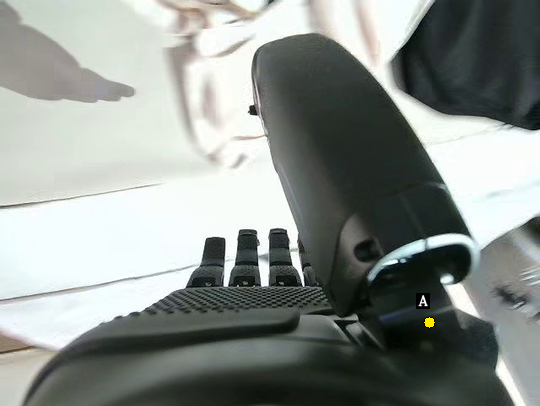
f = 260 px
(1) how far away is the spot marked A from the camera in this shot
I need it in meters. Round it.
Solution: 0.05 m
